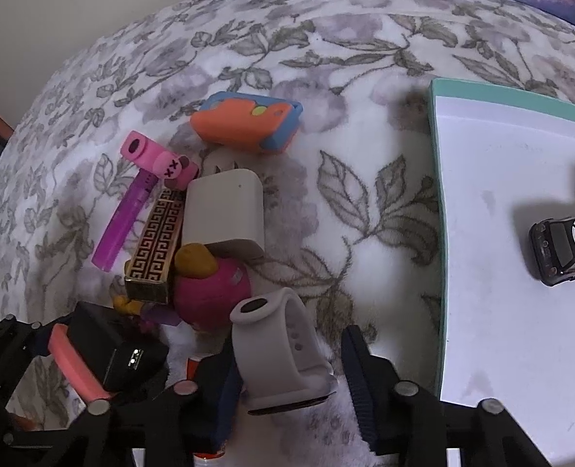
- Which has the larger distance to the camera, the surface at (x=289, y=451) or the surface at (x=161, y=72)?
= surface at (x=161, y=72)
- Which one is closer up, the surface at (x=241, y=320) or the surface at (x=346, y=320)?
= surface at (x=241, y=320)
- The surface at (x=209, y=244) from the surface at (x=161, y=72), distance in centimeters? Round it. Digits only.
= 24
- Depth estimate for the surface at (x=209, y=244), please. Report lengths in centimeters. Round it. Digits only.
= 14
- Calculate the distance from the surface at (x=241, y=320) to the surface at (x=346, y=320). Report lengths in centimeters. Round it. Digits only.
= 6
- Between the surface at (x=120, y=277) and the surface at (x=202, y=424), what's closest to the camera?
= surface at (x=202, y=424)
